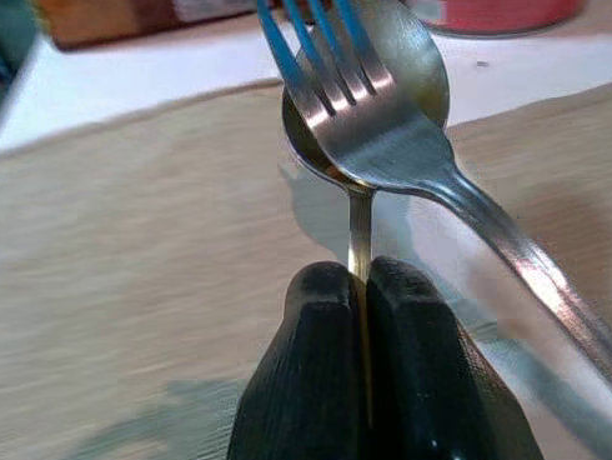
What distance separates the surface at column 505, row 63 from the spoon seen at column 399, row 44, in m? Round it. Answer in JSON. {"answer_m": 0.13}
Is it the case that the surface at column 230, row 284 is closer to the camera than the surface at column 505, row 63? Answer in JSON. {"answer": true}
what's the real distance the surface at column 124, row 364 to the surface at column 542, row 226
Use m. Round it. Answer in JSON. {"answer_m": 0.13}
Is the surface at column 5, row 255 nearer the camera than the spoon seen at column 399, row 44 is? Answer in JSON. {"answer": false}
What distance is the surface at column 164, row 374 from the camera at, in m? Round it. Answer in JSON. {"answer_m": 0.14}
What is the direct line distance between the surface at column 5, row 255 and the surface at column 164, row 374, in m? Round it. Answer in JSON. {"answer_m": 0.10}
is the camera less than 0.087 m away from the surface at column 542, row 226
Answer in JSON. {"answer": false}
